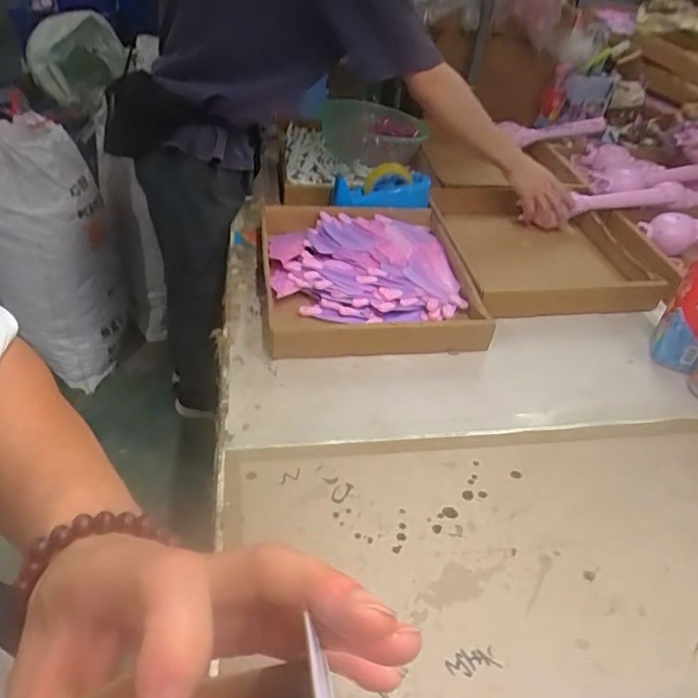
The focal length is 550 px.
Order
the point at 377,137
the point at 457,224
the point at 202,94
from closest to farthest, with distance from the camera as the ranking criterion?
the point at 202,94 → the point at 457,224 → the point at 377,137

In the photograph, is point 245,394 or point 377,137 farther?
point 377,137

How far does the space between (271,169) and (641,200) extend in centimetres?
86.9

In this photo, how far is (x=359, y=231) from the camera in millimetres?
1035

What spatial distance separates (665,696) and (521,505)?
223mm

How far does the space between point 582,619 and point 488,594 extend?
9.7cm

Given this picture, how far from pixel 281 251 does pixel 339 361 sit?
30.5cm

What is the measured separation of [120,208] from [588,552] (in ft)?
5.509

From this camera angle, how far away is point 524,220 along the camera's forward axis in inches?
48.45

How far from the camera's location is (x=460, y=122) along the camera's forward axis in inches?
43.49

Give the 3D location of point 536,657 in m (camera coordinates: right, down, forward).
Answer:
(0.183, 0.300, 0.540)

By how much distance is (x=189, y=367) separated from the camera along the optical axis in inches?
63.69

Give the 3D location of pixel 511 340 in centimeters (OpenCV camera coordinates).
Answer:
(27.5, -1.4, 93.6)

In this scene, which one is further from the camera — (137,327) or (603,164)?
(137,327)

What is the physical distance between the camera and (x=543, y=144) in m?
1.533

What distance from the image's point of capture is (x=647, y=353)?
934 millimetres

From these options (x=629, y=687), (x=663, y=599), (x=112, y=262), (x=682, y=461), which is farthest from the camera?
(x=112, y=262)

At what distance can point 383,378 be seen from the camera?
2.696ft

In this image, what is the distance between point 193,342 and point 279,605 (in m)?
1.391

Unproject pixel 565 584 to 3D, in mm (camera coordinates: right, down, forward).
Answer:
(234, 254, 600)

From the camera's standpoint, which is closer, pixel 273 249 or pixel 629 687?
pixel 629 687

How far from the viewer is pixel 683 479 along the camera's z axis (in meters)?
0.732

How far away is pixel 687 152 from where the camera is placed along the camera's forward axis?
1500mm
